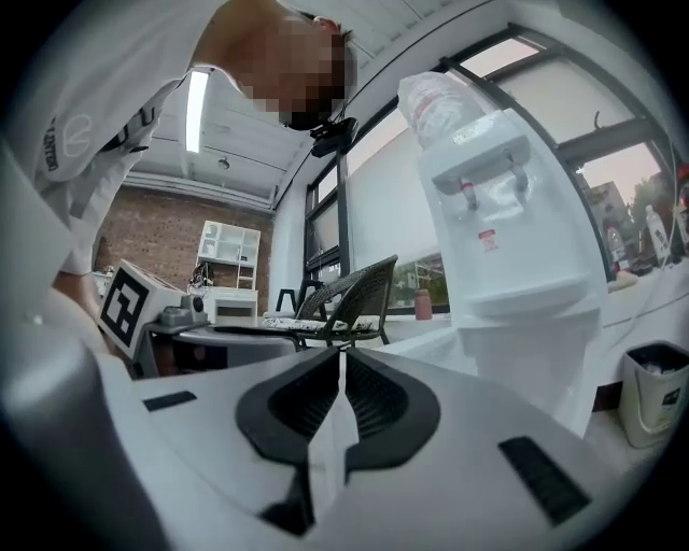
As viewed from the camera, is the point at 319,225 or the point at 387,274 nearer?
the point at 387,274

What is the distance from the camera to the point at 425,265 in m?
1.06

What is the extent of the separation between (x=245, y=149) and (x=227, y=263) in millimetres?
1946

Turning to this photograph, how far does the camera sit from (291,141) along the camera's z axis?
206.1 centimetres

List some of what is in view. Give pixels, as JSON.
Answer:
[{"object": "small white bin", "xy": [651, 404]}]

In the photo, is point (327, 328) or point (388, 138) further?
point (388, 138)

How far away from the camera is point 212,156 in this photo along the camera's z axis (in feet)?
6.45

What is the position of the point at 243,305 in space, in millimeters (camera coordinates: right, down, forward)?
(-1574, 536, 2274)

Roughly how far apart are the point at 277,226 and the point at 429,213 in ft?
9.13

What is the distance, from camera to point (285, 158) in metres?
2.38

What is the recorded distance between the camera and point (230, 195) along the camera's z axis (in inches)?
99.93

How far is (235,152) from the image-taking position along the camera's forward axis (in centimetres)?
203.5

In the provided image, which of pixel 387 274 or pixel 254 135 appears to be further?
pixel 254 135

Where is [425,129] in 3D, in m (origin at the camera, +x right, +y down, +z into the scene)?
(0.268, -0.467, 0.404)

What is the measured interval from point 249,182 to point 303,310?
10.666 feet

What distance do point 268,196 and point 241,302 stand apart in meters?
2.38

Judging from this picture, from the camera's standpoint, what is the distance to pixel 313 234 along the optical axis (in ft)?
8.01

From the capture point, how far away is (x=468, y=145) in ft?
0.84
